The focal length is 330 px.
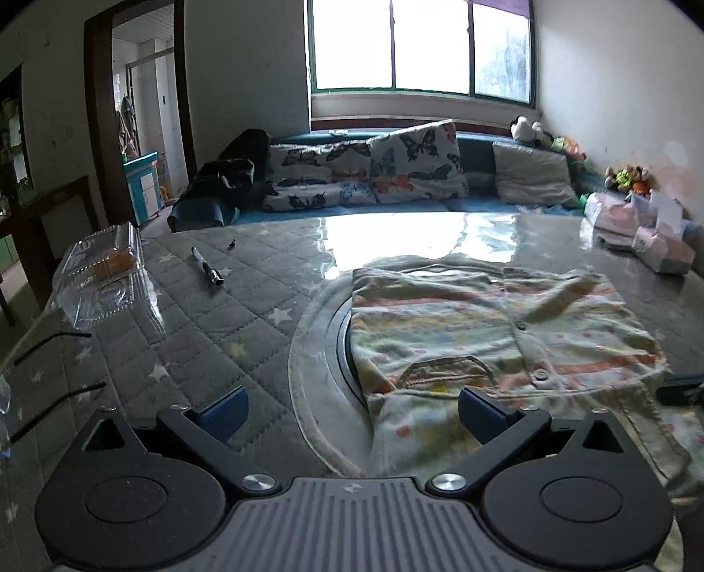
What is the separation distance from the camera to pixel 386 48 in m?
2.11

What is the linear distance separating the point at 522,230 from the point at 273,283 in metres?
0.43

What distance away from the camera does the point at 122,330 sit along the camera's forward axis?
31.0 cm

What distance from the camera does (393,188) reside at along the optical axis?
1.74 m

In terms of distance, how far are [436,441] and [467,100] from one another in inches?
116.74

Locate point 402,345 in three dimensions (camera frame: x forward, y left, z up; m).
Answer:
(0.283, -0.042, -0.030)

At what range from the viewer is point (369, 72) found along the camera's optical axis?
2231mm

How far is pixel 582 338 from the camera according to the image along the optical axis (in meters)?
0.27

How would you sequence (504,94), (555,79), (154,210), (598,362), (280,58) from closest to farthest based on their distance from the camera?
(598,362) → (280,58) → (555,79) → (504,94) → (154,210)

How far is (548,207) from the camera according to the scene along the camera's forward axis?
1.67m

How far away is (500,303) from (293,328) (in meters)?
0.22

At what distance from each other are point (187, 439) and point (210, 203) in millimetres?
1404

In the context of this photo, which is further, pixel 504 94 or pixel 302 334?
pixel 504 94

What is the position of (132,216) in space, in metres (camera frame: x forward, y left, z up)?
(2.174, 1.829, 0.775)

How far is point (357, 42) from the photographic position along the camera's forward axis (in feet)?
6.77

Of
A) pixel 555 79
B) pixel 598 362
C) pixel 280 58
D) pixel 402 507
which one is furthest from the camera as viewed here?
pixel 555 79

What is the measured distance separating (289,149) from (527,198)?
146.5 centimetres

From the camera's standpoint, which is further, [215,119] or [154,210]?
[154,210]

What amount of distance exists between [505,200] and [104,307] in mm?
2041

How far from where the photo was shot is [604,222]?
536 millimetres

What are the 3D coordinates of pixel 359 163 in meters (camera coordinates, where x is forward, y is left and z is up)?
(1.736, -0.029, 0.837)

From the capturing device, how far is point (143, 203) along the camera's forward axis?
271.1 cm

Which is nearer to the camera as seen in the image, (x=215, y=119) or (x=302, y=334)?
(x=302, y=334)
